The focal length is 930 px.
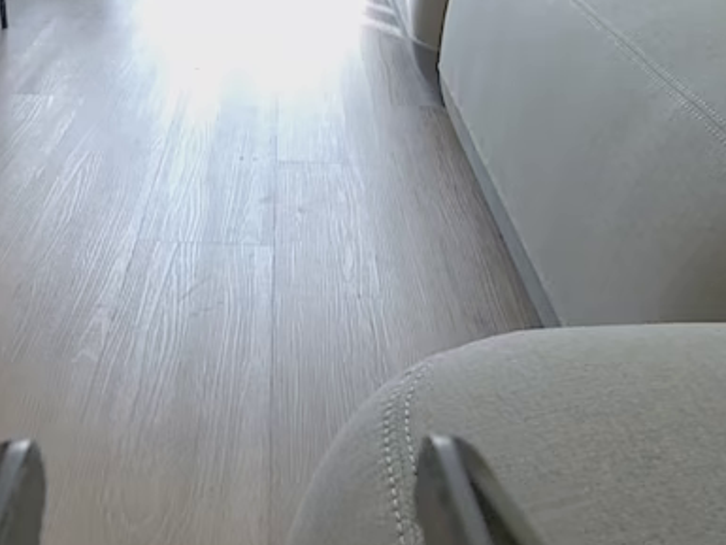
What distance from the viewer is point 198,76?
1845 millimetres

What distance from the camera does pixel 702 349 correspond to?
1.246ft

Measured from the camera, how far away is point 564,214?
884 millimetres

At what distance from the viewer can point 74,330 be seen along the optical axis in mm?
1004

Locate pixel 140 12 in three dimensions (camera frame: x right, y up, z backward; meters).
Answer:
(-0.555, 0.646, -2.322)

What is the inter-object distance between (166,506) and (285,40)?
59.32 inches

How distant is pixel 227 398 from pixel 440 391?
1.920 ft

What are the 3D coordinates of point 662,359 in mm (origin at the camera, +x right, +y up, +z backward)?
(110, -33, -372)

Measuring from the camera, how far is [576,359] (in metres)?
0.373

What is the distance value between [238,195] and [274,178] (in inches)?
3.21

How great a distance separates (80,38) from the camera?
207.2 centimetres

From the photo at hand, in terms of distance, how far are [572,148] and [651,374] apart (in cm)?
54.6

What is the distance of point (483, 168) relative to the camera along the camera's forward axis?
124.9cm

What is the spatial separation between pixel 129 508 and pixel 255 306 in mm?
359

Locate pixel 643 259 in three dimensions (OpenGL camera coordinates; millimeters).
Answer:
(201, 8, -725)

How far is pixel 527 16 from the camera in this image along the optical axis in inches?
43.52

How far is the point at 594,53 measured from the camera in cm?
88.8
